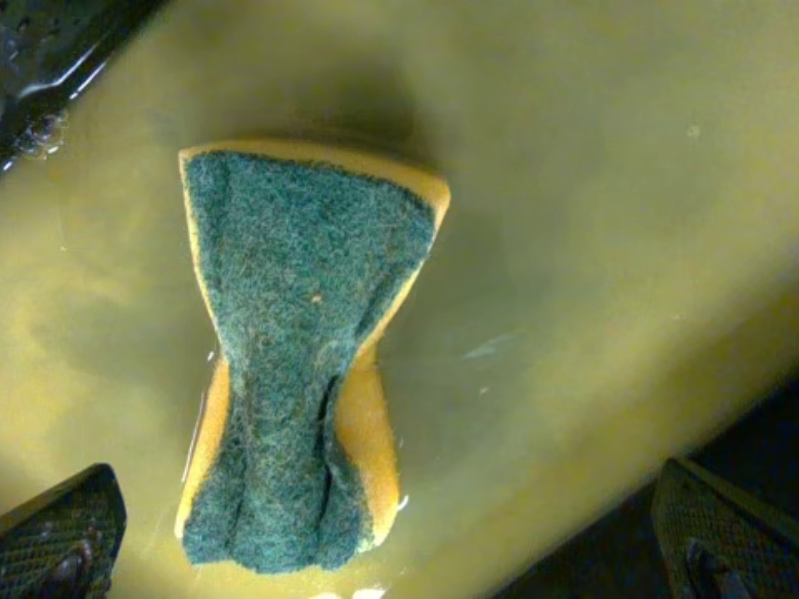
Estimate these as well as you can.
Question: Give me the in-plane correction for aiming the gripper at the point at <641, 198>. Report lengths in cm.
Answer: Right by 6.2 centimetres, up by 3.6 centimetres.

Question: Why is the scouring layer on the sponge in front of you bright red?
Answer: The scouring layer is actually green, not red.

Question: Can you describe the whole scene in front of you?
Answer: A sponge with a green scouring layer and yellow-orange foam, pinched in at the middle, lies on a wet-looking yellowish surface. Dark textured gripper fingertips show at the lower left and lower right. A shiny black object with a few bubbles beside it is partly visible in the top left corner.

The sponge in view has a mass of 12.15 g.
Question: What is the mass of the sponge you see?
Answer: 12.15 g

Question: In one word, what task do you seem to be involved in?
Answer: Cleaning

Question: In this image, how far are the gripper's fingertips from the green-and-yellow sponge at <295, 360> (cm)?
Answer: About 3.3 centimetres.

